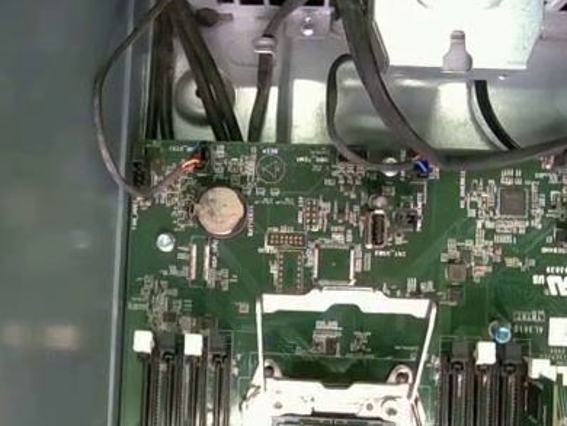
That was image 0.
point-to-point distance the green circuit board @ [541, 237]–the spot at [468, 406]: 0.08 m.
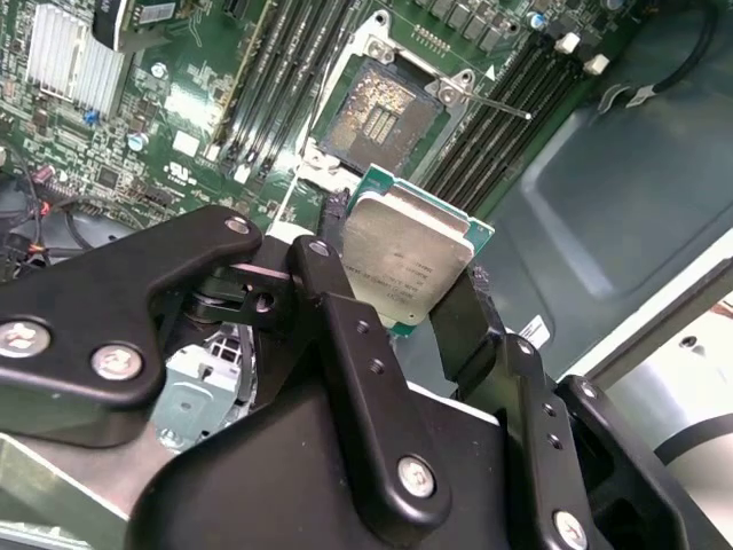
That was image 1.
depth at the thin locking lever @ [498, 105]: 0.25 m.
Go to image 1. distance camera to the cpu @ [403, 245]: 0.14 m.
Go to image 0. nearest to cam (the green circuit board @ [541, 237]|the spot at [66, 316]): The spot at [66, 316].
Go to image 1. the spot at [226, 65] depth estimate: 0.25 m.
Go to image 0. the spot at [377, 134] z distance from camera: 0.26 m.
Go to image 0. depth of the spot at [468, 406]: 0.24 m.
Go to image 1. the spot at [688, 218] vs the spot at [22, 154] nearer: The spot at [688, 218].
